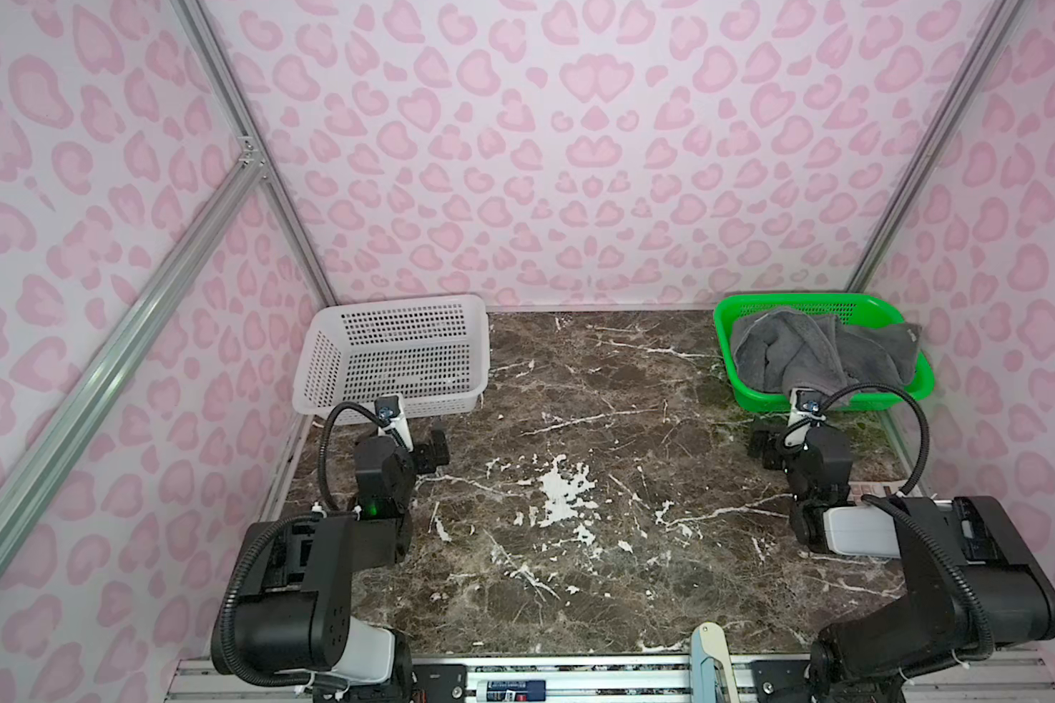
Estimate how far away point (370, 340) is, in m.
1.140
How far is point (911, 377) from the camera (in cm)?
101.1
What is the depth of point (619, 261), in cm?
116.9
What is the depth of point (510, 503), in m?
0.936
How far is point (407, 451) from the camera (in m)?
0.829
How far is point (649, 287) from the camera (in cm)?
122.5
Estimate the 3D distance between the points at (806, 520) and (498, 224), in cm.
77.1
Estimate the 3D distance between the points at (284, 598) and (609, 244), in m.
0.880
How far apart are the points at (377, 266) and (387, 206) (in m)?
0.164
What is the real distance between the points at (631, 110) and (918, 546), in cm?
77.7
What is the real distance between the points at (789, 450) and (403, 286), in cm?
87.4
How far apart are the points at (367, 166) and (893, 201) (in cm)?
101.1
